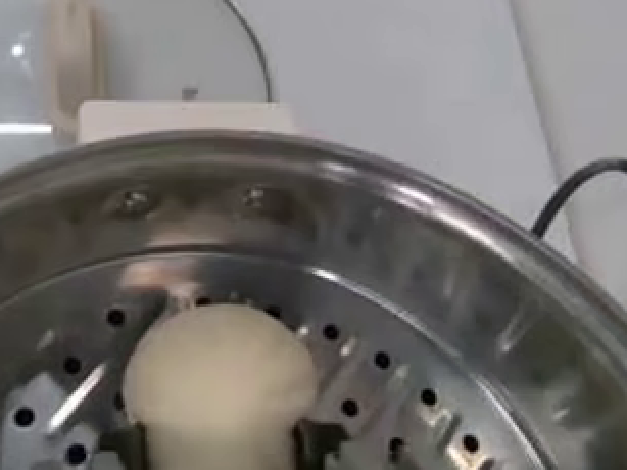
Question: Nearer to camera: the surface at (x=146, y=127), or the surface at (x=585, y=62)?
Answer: surface at (x=146, y=127)

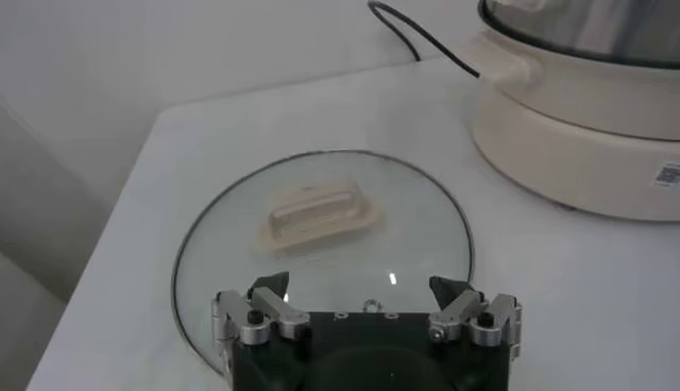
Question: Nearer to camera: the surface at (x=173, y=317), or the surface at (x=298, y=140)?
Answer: surface at (x=173, y=317)

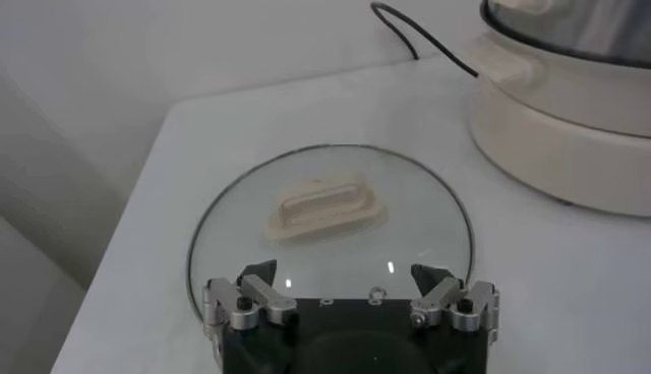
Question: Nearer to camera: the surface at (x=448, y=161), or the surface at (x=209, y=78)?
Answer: surface at (x=448, y=161)

